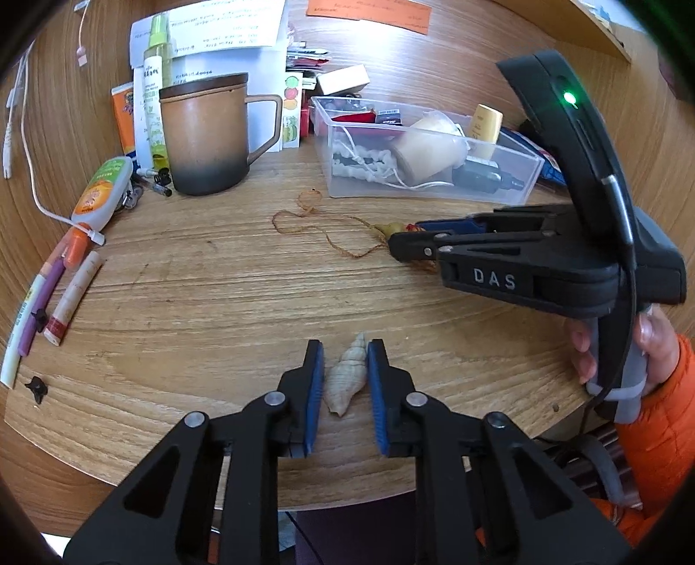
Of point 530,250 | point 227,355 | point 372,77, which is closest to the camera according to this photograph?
point 530,250

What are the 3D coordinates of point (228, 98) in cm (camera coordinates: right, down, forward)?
(-10.2, -15.6, 17.2)

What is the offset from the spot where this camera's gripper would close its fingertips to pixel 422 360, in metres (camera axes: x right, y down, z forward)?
(0.041, 0.008, 0.004)

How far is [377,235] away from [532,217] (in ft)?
0.38

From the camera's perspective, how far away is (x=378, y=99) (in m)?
0.39

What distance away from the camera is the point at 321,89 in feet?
1.02

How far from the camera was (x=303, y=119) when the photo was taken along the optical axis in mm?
314

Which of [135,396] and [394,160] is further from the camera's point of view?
[394,160]

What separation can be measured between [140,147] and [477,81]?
0.59 m

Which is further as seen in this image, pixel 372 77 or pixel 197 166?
pixel 372 77

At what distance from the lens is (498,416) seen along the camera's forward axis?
6.5 cm

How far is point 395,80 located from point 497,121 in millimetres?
229

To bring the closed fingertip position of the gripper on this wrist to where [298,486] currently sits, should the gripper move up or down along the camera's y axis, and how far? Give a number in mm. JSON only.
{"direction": "down", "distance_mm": 51}

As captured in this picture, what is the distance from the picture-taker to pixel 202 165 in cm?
20.1

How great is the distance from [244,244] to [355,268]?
0.08 meters

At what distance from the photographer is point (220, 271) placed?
164mm

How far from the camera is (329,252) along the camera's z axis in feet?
0.61

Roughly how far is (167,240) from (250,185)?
105 millimetres

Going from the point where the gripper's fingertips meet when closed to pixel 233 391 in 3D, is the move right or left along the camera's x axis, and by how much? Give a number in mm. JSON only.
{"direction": "left", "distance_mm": 55}

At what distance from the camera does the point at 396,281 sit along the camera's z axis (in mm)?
174

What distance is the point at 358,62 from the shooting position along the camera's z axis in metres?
0.34

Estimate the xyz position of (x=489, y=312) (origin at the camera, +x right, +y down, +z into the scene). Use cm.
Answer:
(9.6, 2.1, 16.3)

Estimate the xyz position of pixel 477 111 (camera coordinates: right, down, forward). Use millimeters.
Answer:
(163, -214, 257)

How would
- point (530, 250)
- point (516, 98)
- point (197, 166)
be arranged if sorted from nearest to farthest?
point (530, 250), point (197, 166), point (516, 98)

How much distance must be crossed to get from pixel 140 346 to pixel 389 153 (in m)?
0.24

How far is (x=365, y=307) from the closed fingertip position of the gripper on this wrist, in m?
0.04
